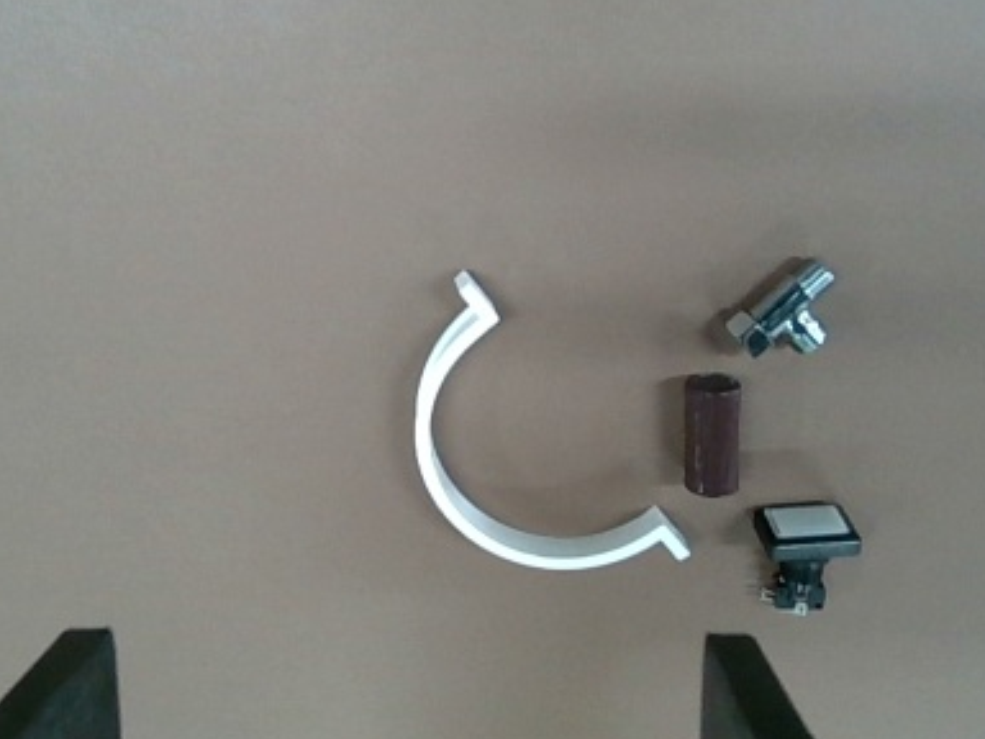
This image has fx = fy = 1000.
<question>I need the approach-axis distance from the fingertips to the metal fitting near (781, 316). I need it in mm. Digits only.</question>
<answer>354</answer>
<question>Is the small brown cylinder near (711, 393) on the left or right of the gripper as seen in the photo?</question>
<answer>right</answer>
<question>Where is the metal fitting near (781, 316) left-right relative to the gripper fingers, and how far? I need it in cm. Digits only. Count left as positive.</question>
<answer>-16.9</answer>
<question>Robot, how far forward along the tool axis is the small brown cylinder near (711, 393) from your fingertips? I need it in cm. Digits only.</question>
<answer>35.2</answer>
